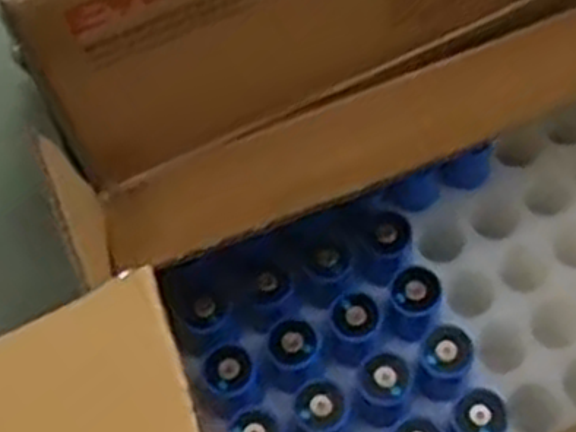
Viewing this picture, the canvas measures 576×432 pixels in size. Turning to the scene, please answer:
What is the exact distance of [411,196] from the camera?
0.85m

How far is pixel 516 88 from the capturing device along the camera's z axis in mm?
905

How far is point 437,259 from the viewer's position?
86.5 cm

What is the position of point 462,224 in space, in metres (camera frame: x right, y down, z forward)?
(0.145, 0.007, 0.852)

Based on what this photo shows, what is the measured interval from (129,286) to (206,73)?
1.312 ft

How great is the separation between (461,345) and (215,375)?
0.581ft

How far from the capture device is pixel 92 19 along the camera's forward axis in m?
0.59

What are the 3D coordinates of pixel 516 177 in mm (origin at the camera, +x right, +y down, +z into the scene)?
(196, -33, 871)

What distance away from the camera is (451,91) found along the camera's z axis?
93.9 cm

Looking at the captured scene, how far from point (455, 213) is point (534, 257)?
74 millimetres

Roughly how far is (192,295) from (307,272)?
0.09 m

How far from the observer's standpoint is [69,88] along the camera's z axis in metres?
0.63

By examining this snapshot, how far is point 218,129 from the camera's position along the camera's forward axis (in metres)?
0.78

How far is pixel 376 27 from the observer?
28.52 inches

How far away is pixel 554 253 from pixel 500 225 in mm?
49

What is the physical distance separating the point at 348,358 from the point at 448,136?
270 mm

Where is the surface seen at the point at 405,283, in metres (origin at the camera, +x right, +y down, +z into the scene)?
(0.087, 0.050, 0.757)

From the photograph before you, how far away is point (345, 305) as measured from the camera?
766mm
